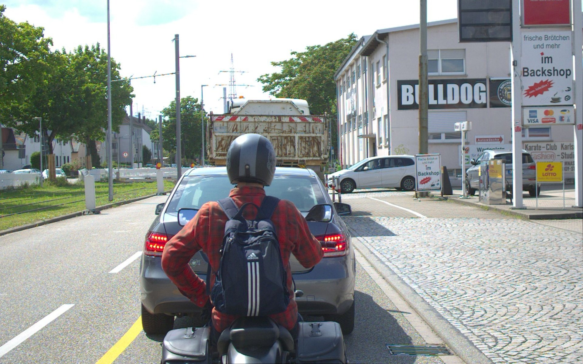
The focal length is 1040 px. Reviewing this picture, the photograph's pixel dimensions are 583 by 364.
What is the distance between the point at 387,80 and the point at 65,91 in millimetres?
27590

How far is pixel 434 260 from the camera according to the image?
15.3 metres

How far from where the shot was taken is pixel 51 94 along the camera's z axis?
71.1 m

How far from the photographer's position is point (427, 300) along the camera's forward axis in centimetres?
1127

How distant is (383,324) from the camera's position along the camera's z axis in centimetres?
989

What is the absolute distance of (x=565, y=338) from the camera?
28.3 ft

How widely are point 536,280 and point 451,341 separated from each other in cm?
381

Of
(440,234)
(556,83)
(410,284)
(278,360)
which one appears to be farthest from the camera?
(556,83)

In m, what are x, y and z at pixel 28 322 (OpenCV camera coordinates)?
(-2.52, 1.38, 10.02)

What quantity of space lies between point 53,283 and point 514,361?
7.06 metres

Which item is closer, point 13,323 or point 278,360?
point 278,360

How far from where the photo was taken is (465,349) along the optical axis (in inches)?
333

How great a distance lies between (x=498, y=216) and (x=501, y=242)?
22.5 ft

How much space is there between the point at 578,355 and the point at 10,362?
4391 mm

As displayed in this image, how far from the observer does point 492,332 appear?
907 centimetres

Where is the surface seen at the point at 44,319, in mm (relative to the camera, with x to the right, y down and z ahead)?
(-2378, 1361, 10099)

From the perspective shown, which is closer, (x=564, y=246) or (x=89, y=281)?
(x=89, y=281)

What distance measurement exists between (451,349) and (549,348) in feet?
2.71

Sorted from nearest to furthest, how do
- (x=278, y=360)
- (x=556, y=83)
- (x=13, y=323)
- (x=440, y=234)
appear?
1. (x=278, y=360)
2. (x=13, y=323)
3. (x=440, y=234)
4. (x=556, y=83)

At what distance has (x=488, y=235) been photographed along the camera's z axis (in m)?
19.1

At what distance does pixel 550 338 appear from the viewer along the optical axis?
28.4 ft

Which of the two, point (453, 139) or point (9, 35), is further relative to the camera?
point (9, 35)

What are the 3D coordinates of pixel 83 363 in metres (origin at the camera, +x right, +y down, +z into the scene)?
(-1.57, 1.40, 7.93)
